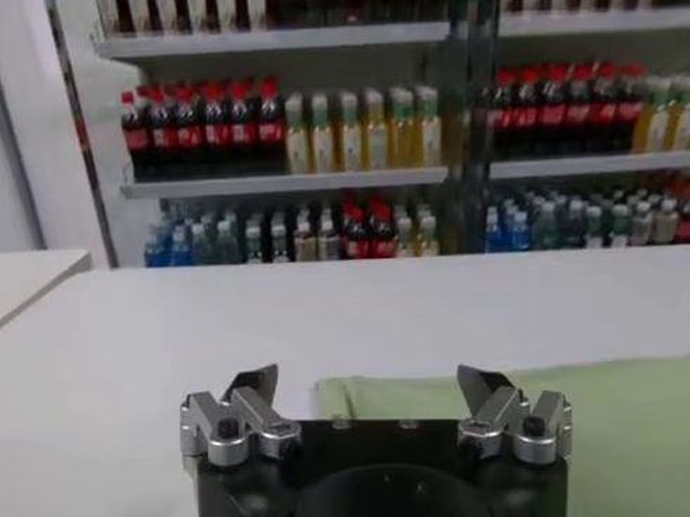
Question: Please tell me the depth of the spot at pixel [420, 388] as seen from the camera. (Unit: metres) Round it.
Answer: 0.30 metres

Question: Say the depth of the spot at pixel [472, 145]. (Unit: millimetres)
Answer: 1152 millimetres

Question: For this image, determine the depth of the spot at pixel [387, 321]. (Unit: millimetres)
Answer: 384 millimetres

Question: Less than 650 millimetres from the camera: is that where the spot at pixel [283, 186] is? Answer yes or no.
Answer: No

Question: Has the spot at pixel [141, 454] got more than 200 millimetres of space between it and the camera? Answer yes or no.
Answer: Yes

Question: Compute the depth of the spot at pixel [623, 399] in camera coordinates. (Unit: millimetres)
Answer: 286 millimetres

